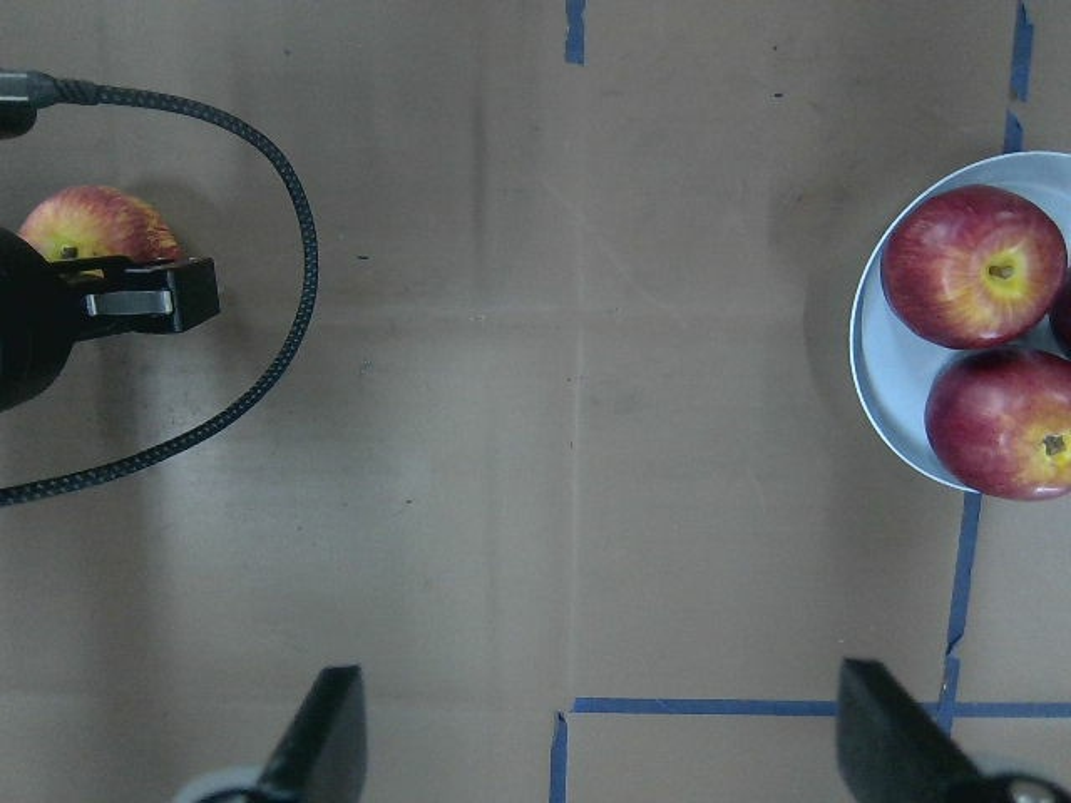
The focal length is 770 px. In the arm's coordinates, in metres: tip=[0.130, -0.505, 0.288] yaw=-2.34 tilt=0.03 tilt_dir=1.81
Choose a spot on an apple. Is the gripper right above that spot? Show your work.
Apple: at (976, 258)
Going straight down, the gripper lands at: (570, 443)
Error right in the picture: about 0.186 m
Error up in the picture: about 0.097 m
Picture right, in the arm's axes = (cos(yaw), sin(yaw)) = (cos(-2.34), sin(-2.34)) = (-0.696, -0.718)
Picture up, in the arm's axes = (-sin(yaw), cos(yaw)) = (0.718, -0.696)
Move = error right * picture right + error up * picture up = 0.186 * (-0.696, -0.718) + 0.097 * (0.718, -0.696) = (-0.060, -0.201) m
New position = tip + move = (0.130, -0.505) + (-0.060, -0.201) = (0.070, -0.706) m
Distance to move = sqrt((-0.060)^2 + (-0.201)^2) = 0.210 m
Lined up (within 0.02 m)? 0.210 >= 0.02, so no
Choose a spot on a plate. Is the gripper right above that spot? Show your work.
Plate: at (897, 363)
Going straight down, the gripper lands at: (570, 443)
Error right in the picture: about 0.180 m
Error up in the picture: about 0.044 m
Picture right, in the arm's axes = (cos(yaw), sin(yaw)) = (cos(-2.34), sin(-2.34)) = (-0.696, -0.718)
Picture up, in the arm's axes = (-sin(yaw), cos(yaw)) = (0.718, -0.696)
Move = error right * picture right + error up * picture up = 0.180 * (-0.696, -0.718) + 0.044 * (0.718, -0.696) = (-0.094, -0.160) m
New position = tip + move = (0.130, -0.505) + (-0.094, -0.160) = (0.036, -0.665) m
Distance to move = sqrt((-0.094)^2 + (-0.160)^2) = 0.186 m
Lined up (within 0.02 m)? 0.186 >= 0.02, so no
